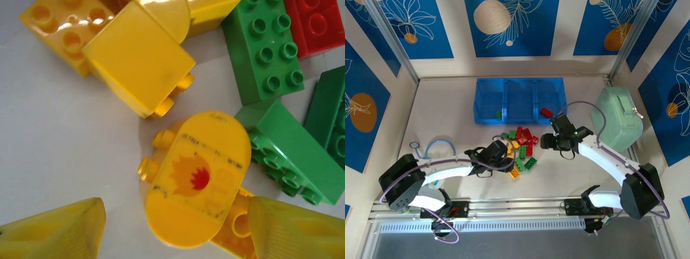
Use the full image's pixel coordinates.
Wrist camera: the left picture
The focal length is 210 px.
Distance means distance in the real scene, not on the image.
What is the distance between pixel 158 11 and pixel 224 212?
0.308 ft

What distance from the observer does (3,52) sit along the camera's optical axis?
104mm

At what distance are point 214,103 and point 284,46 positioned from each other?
0.049 meters

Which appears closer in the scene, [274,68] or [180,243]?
[180,243]

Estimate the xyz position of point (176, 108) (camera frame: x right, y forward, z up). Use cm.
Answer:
(0.2, 12.4, 1.2)

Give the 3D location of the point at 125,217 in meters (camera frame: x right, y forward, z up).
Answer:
(-0.026, 0.116, -0.048)

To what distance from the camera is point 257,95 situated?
0.118 meters

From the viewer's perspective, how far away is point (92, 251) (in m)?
0.082

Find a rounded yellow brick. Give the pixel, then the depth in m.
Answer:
[197,178], 0.094 m

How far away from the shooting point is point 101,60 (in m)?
0.085

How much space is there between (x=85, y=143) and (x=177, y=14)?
78mm

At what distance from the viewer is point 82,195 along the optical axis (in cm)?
11.1

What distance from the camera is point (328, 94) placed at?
133 mm

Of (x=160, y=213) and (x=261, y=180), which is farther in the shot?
(x=261, y=180)

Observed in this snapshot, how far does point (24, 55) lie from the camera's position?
10.6 centimetres

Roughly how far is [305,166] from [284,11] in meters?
0.088

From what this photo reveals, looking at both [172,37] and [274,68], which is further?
[274,68]

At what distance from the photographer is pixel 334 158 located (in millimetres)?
128
